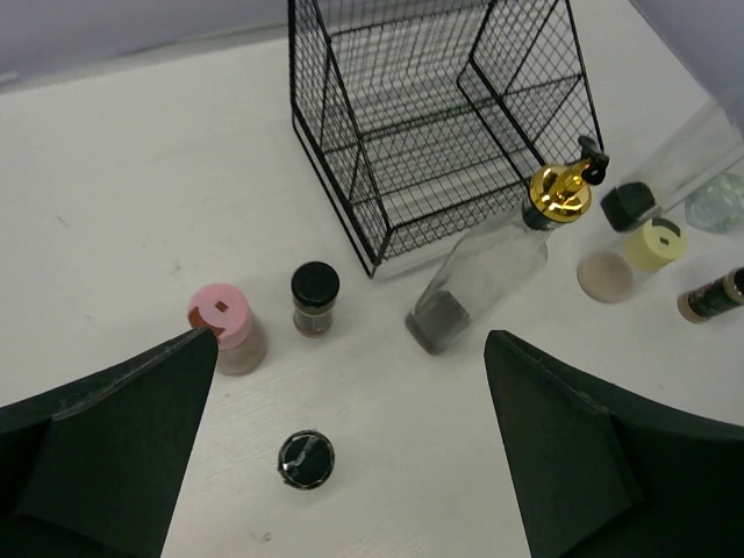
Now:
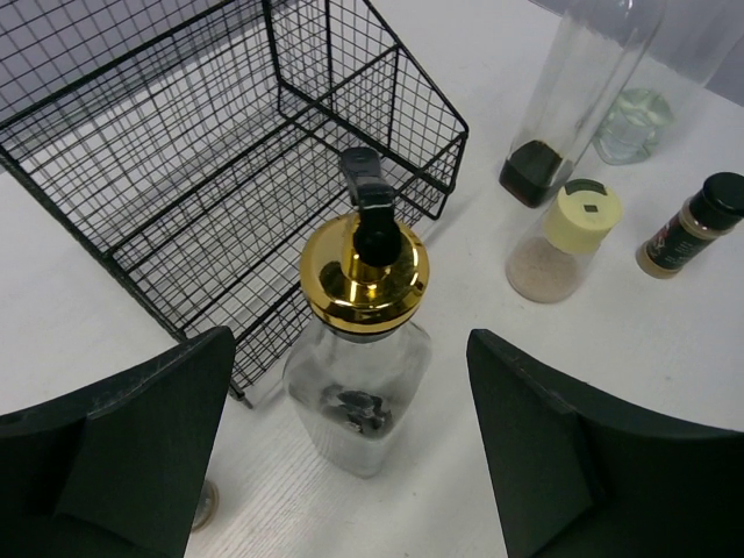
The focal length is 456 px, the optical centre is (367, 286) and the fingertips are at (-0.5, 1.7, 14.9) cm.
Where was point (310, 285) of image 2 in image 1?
[537, 181]
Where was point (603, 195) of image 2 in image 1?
[677, 236]
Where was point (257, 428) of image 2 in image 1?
[369, 292]
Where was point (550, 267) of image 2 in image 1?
[612, 276]
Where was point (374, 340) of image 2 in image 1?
[547, 228]
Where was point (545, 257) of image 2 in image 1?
[612, 267]
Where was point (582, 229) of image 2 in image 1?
[652, 252]
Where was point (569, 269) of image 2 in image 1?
[625, 283]
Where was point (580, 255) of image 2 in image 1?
[641, 271]
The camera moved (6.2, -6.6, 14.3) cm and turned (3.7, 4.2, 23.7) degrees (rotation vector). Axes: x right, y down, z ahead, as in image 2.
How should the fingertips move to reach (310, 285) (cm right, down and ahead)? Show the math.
Same point in image 1: (537, 181)
Lens distortion: small
Without the rotation = (537, 181) rotated by (-3.7, -4.2, -23.7) degrees = (450, 162)
Shift in x = 450 - 310 = 140 px
Pixels from centre = 450 - 367 = 83 px
Depth = (focal length * move right - pixels from centre * move ahead) / shift = (456 * 6.2 - 83 * 14.3) / 140 = (2827.2 - 1186.9) / 140 = 1640.3 / 140 = 11.7 cm
Right of the camera = (x - centre x) * depth / focal length = (310 - 367) * 11.7 / 456 = -1.5 cm
Down from the camera = (y - centre y) * depth / focal length = (285 - 286) * 11.7 / 456 = 0.0 cm
From the fingertips = (right, down, depth) - fingertips = (-1.5, 0.0, 11.7) - (-0.5, 1.7, 14.9) = (-1.0, -1.7, -3.2) cm
Between the fingers? no
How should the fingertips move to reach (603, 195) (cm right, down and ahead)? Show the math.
Same point in image 1: (677, 236)
Lens distortion: small, but the point shifts too little to triangulate reliably
Depth by eye: about 32.9 cm
Right of the camera: about 17.3 cm
Down from the camera: about -6.6 cm
From the fingertips = (right, down, depth) - fingertips = (17.3, -6.6, 32.9) - (-0.5, 1.7, 14.9) = (17.8, -8.3, 18.0) cm
Between the fingers? no
